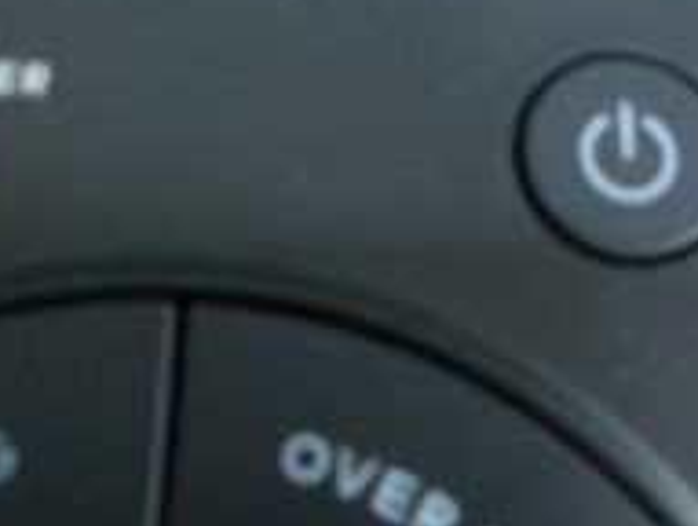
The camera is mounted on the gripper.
Depth of pixel [465, 118] from the viewer?
roughly 6.1 centimeters
What's the camera's distance to pixel [557, 104]?
roughly 6.1 centimeters
If I'm looking through this camera, how far away is pixel [571, 396]?
roughly 5.7 centimeters
please estimate depth for the power button at [626, 158]
roughly 6.1 centimeters
How far off is pixel [243, 31] from whoever took this picture?
roughly 6.1 centimeters
How far is pixel [692, 246] from me, looking through this camera?
roughly 6.0 centimeters
How far does the power button at [626, 158] sit from pixel [52, 27]?
roughly 3.2 centimeters
Say the depth of pixel [52, 27].
roughly 6.0 centimeters
